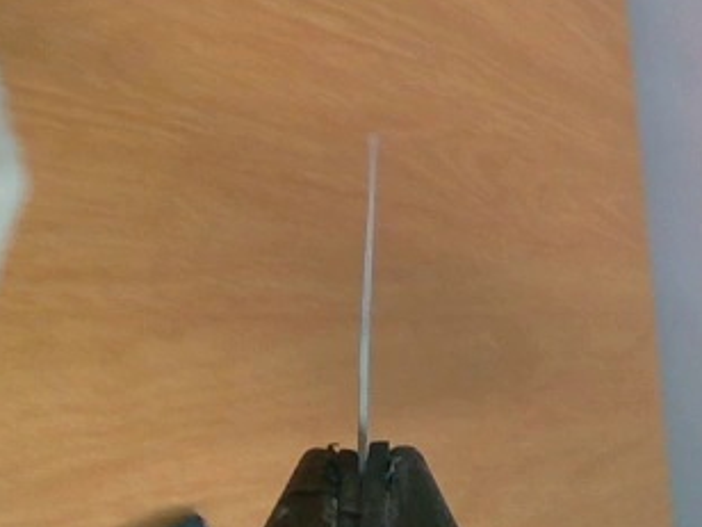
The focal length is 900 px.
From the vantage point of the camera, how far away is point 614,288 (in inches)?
27.47

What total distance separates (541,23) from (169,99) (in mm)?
376

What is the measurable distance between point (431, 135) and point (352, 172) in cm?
8.2

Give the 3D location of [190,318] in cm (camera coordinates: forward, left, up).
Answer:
(35.2, 6.2, -2.1)

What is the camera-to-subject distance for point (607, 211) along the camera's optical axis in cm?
70.6

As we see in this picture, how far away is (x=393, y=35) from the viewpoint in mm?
484

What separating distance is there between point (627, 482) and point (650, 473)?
0.152ft

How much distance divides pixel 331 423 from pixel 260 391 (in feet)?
0.16

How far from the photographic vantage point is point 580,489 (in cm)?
61.6

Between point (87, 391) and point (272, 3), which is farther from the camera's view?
point (272, 3)

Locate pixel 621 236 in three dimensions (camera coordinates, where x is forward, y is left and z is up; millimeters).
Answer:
(723, -219, 23)

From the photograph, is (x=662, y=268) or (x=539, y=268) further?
(x=662, y=268)

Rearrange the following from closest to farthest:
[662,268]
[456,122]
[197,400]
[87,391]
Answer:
[87,391] < [197,400] < [456,122] < [662,268]

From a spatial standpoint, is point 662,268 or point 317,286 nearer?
point 317,286

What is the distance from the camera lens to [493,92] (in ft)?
1.88

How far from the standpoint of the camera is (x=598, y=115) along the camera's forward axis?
71.0 cm

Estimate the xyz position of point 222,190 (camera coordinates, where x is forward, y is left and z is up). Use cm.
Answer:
(37.1, 5.3, 3.1)

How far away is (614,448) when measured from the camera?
665 millimetres

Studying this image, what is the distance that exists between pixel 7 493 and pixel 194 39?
0.614ft

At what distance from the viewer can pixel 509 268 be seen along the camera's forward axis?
0.57 m

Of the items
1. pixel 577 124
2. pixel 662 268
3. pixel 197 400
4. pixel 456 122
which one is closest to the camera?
pixel 197 400

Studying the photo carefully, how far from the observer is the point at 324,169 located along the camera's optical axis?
1.397 feet

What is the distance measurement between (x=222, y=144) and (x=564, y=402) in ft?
1.10
